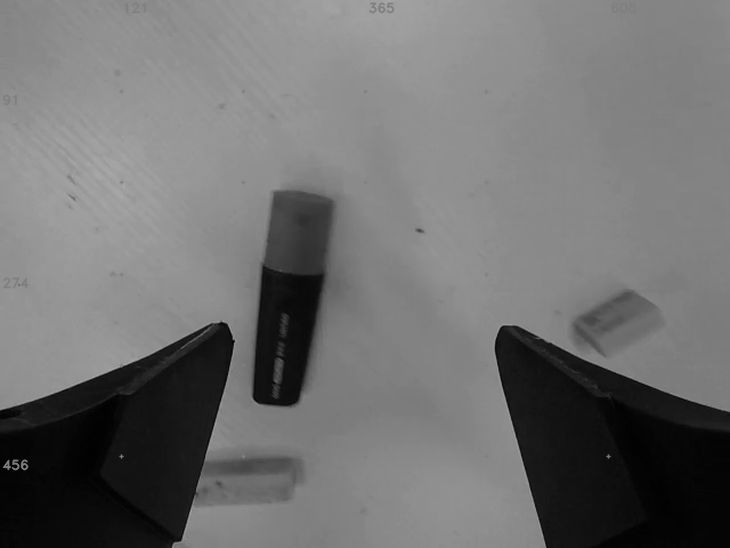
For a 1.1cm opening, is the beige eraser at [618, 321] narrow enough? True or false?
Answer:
false
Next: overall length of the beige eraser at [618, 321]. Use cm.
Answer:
Probably 3.5cm.
